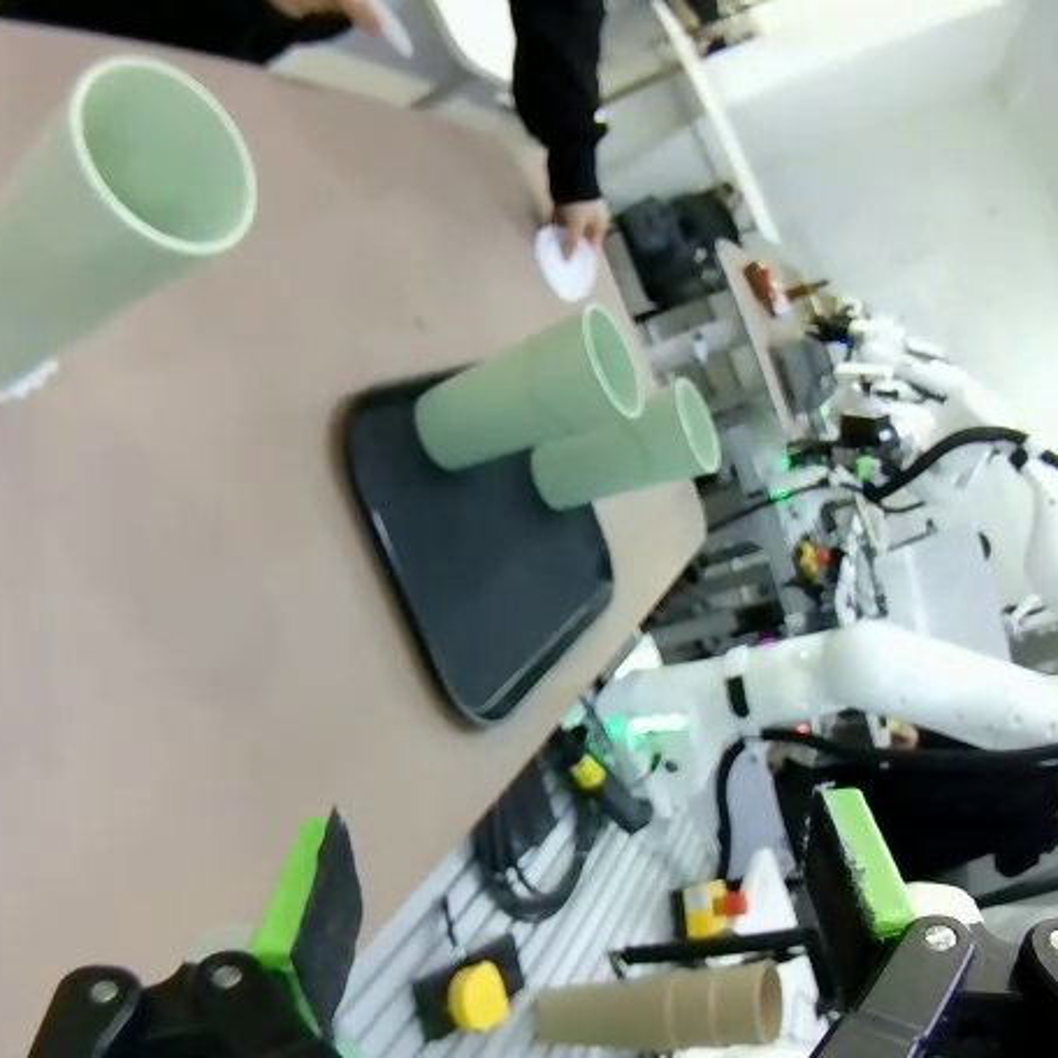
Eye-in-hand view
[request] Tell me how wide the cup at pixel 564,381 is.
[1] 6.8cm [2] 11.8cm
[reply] [1]
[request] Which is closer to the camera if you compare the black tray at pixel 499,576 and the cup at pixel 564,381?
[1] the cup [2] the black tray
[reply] [1]
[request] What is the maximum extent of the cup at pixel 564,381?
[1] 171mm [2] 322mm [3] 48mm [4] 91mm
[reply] [1]
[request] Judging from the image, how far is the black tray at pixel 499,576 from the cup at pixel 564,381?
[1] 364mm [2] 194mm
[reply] [2]
